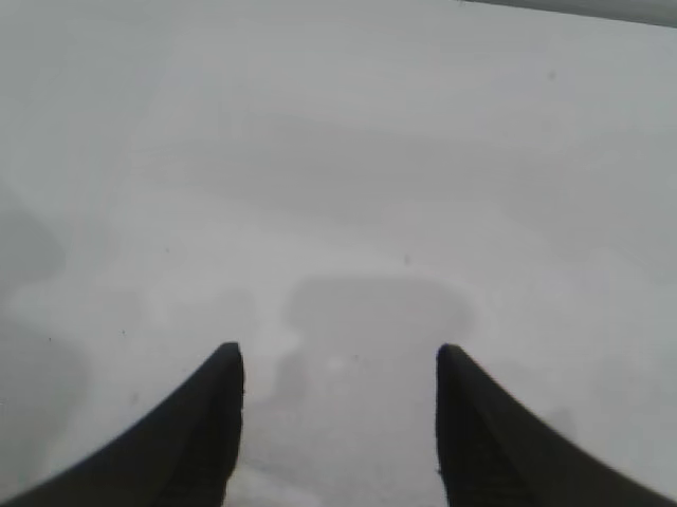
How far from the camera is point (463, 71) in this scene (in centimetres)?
24.0

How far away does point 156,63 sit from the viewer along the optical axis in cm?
25.5

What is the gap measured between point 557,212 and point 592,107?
49 mm

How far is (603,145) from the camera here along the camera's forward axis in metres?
0.227

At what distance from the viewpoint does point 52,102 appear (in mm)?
257

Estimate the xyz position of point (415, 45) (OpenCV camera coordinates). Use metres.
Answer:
(0.033, -0.089, 0.246)

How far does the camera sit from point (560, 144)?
22.9 centimetres

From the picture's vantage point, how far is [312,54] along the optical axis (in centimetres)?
25.0

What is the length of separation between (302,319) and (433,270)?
5.8 centimetres

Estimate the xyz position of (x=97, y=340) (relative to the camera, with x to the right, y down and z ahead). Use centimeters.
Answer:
(-10.3, 4.2, 23.2)

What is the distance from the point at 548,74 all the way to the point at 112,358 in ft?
0.728

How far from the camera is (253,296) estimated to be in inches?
9.00

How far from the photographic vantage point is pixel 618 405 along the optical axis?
8.11 inches

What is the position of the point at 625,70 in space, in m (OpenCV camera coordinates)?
(0.122, -0.074, 0.235)

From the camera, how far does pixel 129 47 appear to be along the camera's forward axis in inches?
10.25

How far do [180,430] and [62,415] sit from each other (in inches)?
6.87

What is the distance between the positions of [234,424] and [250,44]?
194 millimetres

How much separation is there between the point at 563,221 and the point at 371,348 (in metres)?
0.093
